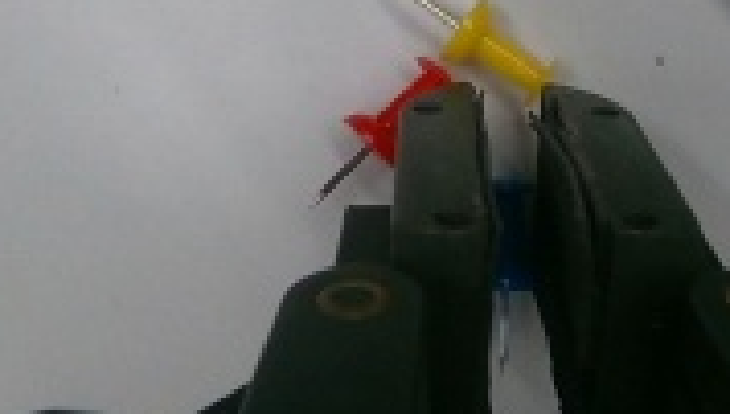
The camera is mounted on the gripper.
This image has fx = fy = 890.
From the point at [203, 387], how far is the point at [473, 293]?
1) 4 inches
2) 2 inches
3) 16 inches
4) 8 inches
2
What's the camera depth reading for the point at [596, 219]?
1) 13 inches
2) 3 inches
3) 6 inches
2
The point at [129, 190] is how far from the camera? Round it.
5 inches
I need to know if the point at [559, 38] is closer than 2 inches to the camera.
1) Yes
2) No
2
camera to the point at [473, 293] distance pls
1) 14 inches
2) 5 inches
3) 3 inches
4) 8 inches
3
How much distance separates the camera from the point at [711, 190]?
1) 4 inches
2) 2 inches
1
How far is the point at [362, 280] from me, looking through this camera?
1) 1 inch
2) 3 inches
2
